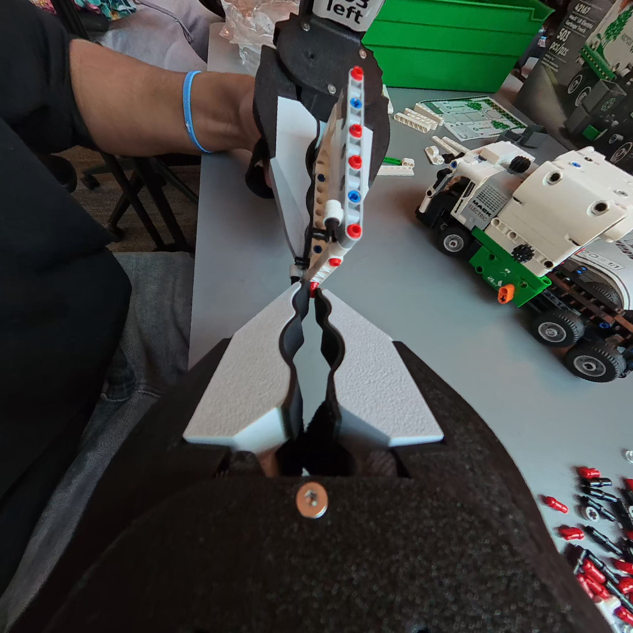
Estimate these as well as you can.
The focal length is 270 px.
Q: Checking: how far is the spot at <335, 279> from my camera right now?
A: roughly 9.3 in
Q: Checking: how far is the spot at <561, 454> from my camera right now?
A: roughly 7.1 in
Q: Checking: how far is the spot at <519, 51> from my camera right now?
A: roughly 16.5 in
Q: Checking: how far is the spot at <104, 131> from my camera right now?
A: roughly 11.2 in
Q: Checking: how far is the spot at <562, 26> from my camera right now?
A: roughly 14.7 in
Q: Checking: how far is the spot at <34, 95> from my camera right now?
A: roughly 9.5 in
